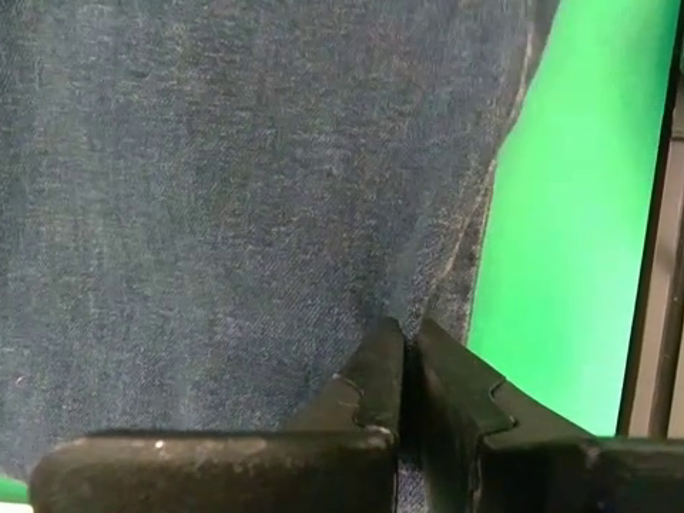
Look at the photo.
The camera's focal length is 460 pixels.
Please identify which of pixel [89, 73] and pixel [506, 235] is nearest the camera. -> pixel [89, 73]
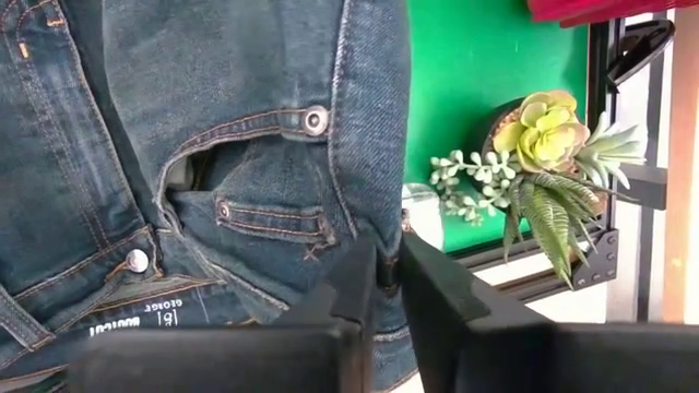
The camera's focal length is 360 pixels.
Please identify which of pixel [446, 47] and pixel [21, 154] is nearest the camera. -> pixel [21, 154]
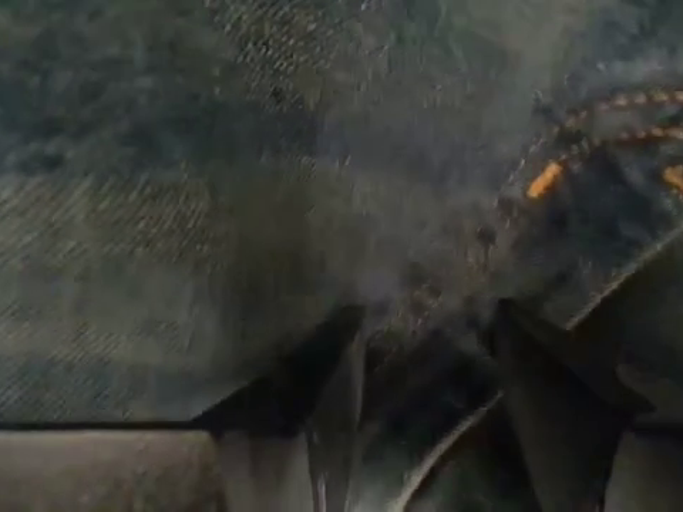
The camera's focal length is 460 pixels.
Please identify which of pixel [90, 484] and pixel [423, 420] is nearest the camera. -> pixel [90, 484]
